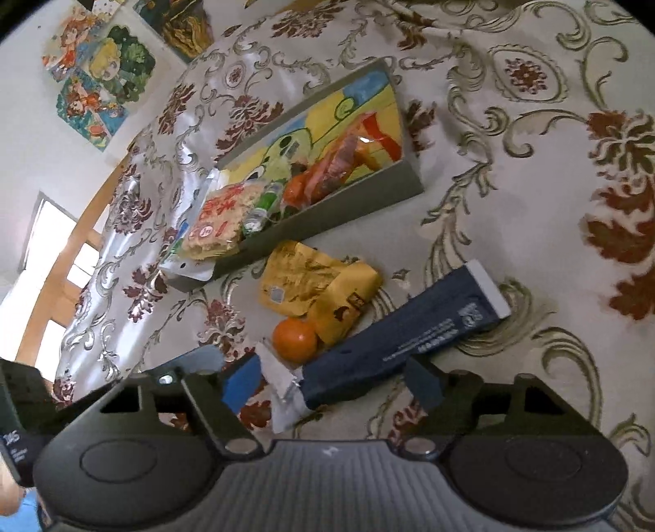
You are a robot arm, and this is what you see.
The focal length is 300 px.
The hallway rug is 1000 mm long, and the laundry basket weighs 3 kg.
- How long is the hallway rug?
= 1000 mm
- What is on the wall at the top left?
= Pictures
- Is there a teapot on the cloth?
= No, there is no teapot on the cloth.
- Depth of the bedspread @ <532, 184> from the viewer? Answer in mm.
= 159
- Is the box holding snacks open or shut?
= Open
